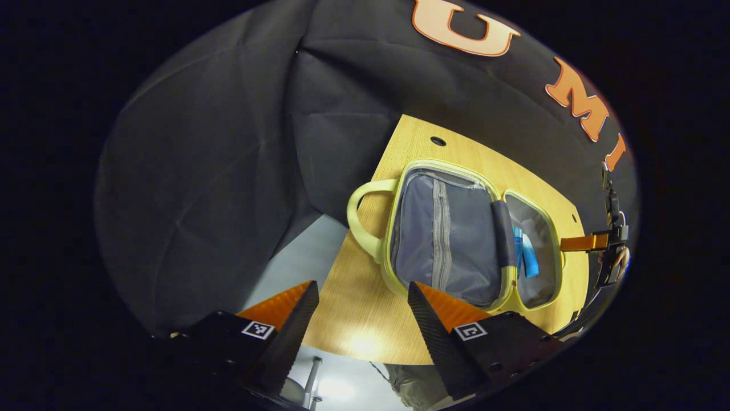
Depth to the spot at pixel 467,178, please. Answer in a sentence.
The camera's distance to the spot at pixel 467,178 comes out to 36.5 cm.
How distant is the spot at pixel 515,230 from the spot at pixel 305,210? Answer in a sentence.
distance from the spot at pixel 305,210 to the spot at pixel 515,230 is roughly 102.8 cm
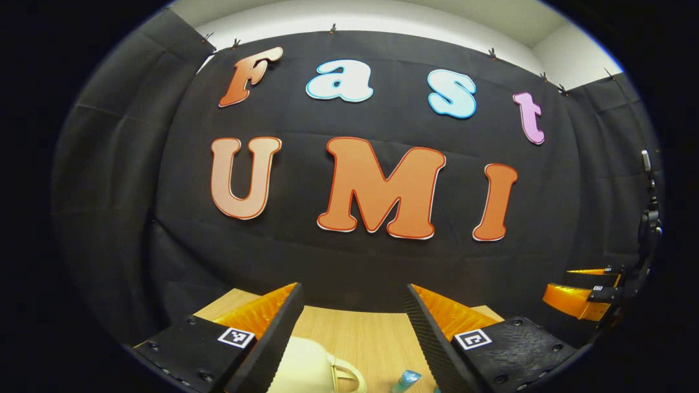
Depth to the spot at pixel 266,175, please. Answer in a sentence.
The camera's distance to the spot at pixel 266,175 comes out to 68.9 cm.
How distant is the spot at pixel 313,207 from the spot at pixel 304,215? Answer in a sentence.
distance from the spot at pixel 304,215 to the spot at pixel 313,207 is roughly 4.8 cm
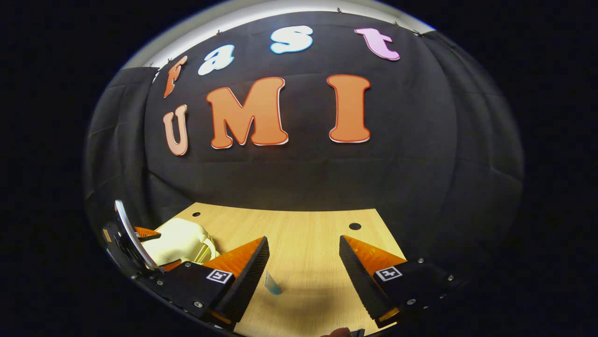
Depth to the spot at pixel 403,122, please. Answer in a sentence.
The camera's distance to the spot at pixel 403,122 comes out to 45.7 cm.
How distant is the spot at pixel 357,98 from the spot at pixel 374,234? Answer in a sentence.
distance from the spot at pixel 374,234 to the spot at pixel 357,98 is roughly 57.0 cm
